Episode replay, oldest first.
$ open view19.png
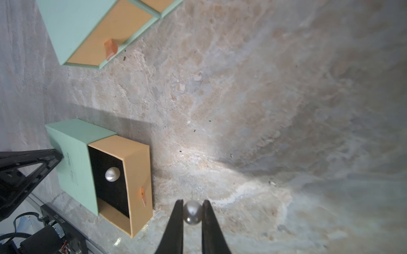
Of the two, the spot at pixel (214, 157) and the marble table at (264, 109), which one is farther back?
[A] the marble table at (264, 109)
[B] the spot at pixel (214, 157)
B
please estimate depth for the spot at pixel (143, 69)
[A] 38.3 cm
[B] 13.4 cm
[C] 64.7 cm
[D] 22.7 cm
B
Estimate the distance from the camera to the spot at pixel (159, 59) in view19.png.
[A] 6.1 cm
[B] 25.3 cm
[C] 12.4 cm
C
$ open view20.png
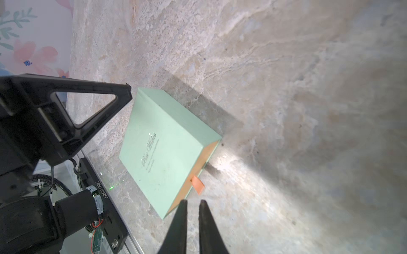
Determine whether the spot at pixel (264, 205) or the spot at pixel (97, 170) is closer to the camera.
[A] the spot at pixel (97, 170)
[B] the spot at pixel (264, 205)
B
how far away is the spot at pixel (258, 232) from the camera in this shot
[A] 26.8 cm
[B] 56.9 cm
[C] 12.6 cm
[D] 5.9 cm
C
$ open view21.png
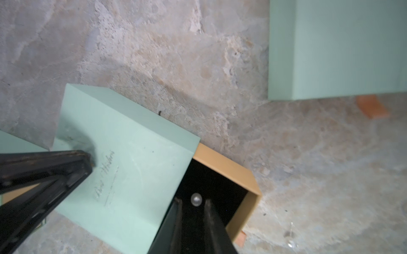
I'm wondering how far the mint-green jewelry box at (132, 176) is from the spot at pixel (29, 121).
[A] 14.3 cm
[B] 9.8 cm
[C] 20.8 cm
A
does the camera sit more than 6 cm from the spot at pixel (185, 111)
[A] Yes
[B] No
A
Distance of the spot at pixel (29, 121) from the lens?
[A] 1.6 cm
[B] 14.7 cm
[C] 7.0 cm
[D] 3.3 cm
B
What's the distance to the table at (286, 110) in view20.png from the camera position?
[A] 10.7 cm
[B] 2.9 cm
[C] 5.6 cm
A
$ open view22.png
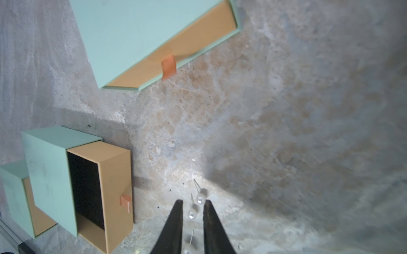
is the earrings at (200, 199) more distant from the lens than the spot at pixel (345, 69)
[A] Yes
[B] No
A
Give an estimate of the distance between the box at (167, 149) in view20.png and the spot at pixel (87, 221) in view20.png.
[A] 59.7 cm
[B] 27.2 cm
B
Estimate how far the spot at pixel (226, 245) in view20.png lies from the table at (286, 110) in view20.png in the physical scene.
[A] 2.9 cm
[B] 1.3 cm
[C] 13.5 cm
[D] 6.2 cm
C
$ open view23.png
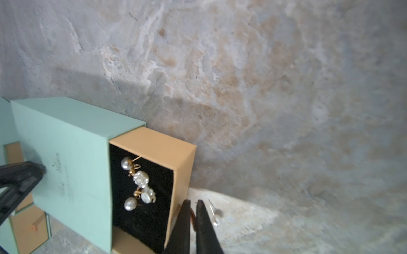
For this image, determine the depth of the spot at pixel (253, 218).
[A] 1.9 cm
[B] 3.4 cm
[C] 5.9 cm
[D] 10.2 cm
D
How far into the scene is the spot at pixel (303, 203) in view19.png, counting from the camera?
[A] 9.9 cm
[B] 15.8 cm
A
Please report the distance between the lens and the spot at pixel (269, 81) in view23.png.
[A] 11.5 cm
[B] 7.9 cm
B
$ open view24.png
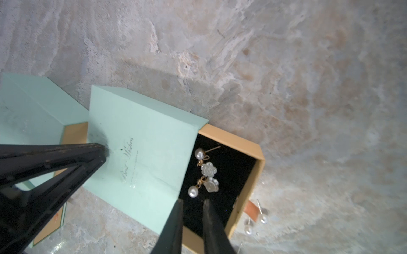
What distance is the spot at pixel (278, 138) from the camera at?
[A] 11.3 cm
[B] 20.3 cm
A
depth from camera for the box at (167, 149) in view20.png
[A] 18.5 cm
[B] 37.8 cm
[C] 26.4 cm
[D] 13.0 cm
D
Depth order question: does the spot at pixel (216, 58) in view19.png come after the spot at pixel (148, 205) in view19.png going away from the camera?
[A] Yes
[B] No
B
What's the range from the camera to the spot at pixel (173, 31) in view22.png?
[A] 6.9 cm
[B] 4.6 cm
A
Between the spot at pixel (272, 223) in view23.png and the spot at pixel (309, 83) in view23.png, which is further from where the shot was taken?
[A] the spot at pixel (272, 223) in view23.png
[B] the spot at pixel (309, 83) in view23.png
A
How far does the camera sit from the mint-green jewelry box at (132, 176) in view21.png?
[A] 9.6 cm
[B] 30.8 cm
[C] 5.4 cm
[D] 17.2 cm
A
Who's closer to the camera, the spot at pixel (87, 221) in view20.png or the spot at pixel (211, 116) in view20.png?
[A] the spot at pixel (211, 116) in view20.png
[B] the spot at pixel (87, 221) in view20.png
A
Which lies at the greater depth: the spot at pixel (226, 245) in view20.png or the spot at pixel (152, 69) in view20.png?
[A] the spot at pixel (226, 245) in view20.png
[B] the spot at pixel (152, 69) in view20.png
B
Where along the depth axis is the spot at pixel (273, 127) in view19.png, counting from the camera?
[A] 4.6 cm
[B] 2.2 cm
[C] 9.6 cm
C
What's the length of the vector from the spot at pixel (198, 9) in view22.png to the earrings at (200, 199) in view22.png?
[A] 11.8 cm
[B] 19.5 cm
A
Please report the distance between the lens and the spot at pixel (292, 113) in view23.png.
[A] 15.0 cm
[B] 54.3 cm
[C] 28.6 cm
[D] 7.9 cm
D
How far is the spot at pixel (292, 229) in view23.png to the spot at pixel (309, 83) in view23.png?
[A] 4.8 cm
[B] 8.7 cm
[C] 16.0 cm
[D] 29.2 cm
B
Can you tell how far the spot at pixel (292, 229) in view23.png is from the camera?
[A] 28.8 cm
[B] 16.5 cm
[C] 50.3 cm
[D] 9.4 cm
D
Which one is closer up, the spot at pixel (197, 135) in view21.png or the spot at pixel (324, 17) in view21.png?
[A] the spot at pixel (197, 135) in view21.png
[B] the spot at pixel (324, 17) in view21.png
B
